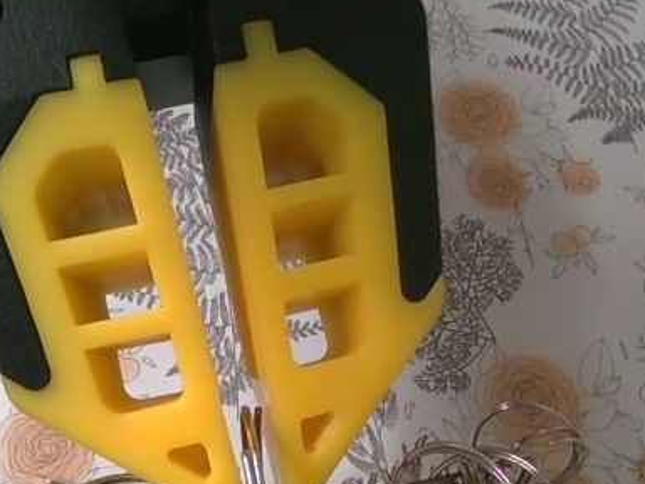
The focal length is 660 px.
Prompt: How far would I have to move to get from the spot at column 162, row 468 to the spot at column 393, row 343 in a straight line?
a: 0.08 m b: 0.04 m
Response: b: 0.04 m

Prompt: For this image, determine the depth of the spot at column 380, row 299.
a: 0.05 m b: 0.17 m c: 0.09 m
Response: c: 0.09 m

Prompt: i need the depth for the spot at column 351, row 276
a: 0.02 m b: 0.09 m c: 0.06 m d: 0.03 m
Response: b: 0.09 m

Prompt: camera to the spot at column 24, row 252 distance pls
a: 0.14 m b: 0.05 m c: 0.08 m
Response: c: 0.08 m

